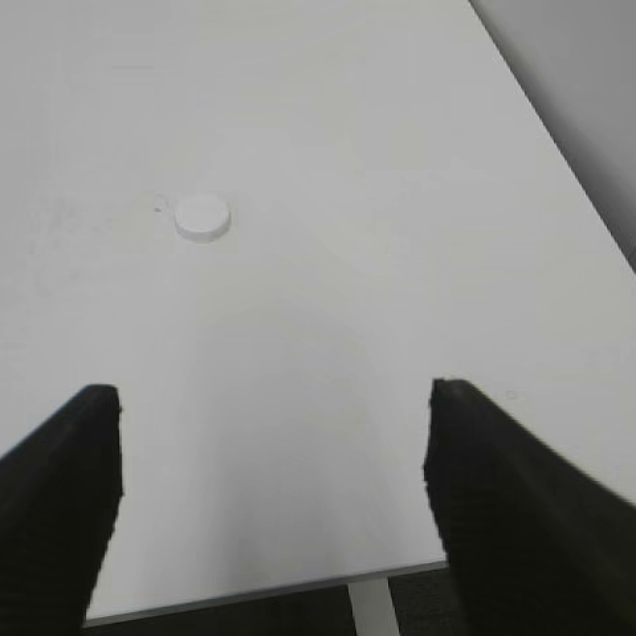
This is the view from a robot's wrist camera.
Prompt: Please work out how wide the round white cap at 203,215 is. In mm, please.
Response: 39 millimetres

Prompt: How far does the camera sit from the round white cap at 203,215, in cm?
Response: 46.9 centimetres

